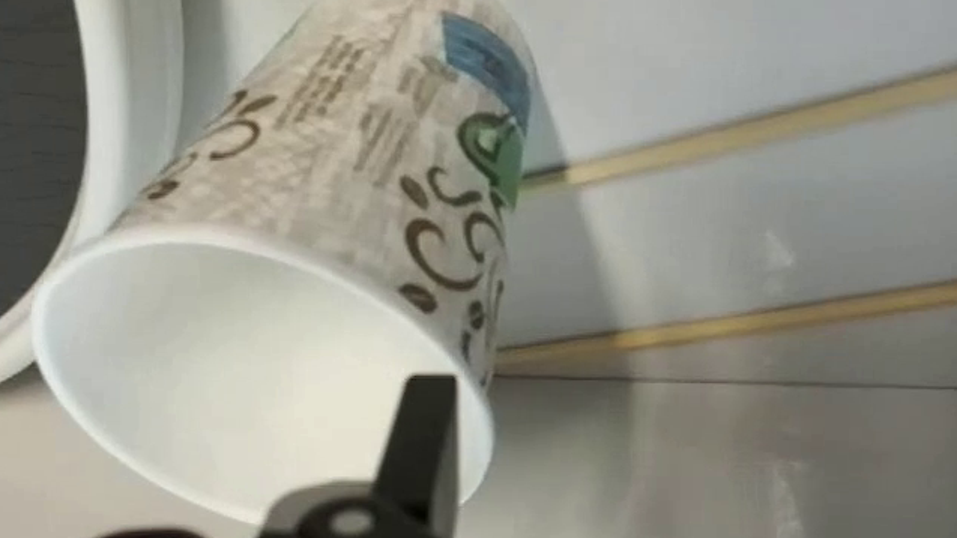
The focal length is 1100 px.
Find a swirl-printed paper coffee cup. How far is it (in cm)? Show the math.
Location: (199, 346)
Opposite edges: (161, 485), (531, 106)
Size in pixels = √((531 − 161)² + (485 − 106)²) = 530 px
Physical size ≈ 11.8 cm
Distance from the camera = focal length × physical size / size in pixels = 1100 × 11.8 / 530 = 24.5 cm
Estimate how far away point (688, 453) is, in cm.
34.6
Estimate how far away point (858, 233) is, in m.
0.298
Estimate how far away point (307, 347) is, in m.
0.246
